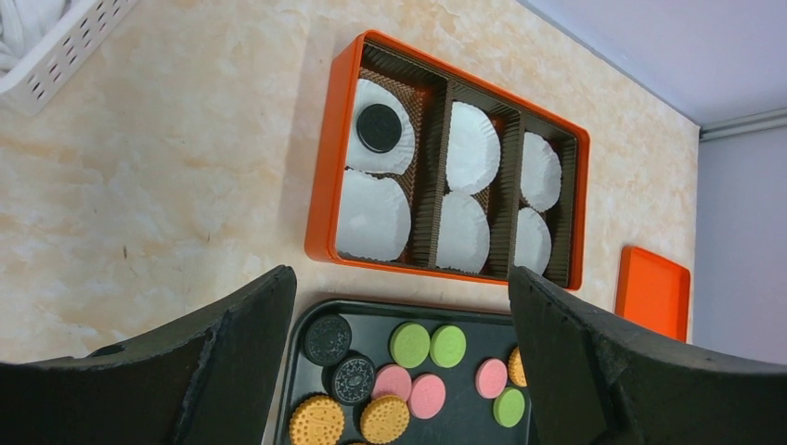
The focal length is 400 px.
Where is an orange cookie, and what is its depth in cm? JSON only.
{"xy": [318, 417], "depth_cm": 34.6}
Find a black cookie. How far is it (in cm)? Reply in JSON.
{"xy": [328, 334], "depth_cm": 35.2}
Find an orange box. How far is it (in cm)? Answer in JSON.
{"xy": [375, 56], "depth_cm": 36.9}
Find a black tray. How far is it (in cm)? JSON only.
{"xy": [463, 424], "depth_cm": 44.4}
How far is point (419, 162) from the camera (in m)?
0.41
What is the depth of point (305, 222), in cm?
36.0
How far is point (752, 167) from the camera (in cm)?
77.1
